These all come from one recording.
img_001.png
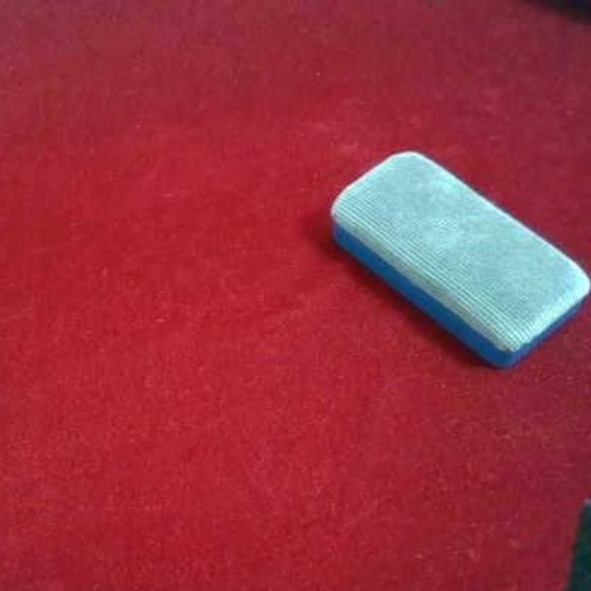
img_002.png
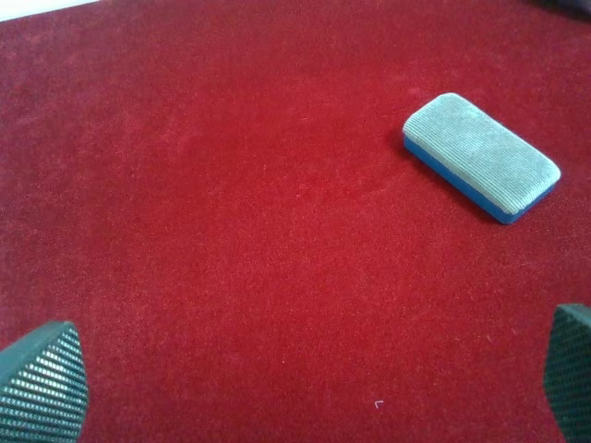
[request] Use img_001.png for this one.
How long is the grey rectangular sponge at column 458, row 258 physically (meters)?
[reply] 0.113
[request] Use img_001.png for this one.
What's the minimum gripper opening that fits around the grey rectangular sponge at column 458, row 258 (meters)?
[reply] 0.056
